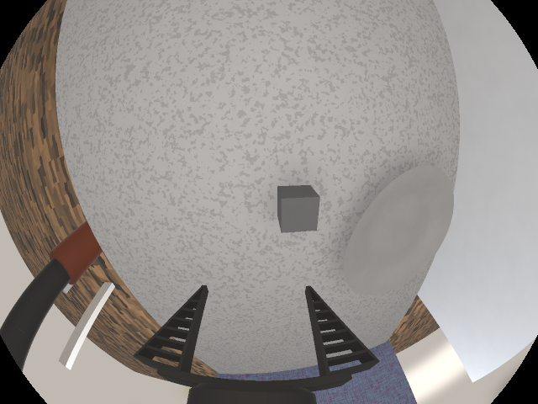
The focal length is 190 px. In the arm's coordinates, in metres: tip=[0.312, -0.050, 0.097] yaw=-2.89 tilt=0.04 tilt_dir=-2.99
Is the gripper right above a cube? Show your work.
Cube: pixel (298, 208)
Going straight down, the gripper lands at: (255, 239)
Gap right in the picture ≈ 0.037 m
Gap up in the picture ≈ 0.050 m
Picture right, in the arm's axes = (cos(yaw), sin(yaw)) = (cos(-2.89), sin(-2.89)) = (-0.969, -0.249)
Picture up, in the arm's axes = (-sin(yaw), cos(yaw)) = (0.249, -0.969)
Move = gap right * picture right + gap up * picture up = 0.037 * (-0.969, -0.249) + 0.050 * (0.249, -0.969) = (-0.023, -0.058) m
Target = tip + move = (0.312, -0.050) + (-0.023, -0.058) = (0.289, -0.108) m
Length of the move = sqrt((-0.023)^2 + (-0.058)^2) = 0.062 m
Lined up (within 0.02 m)? 0.062 >= 0.02, so no
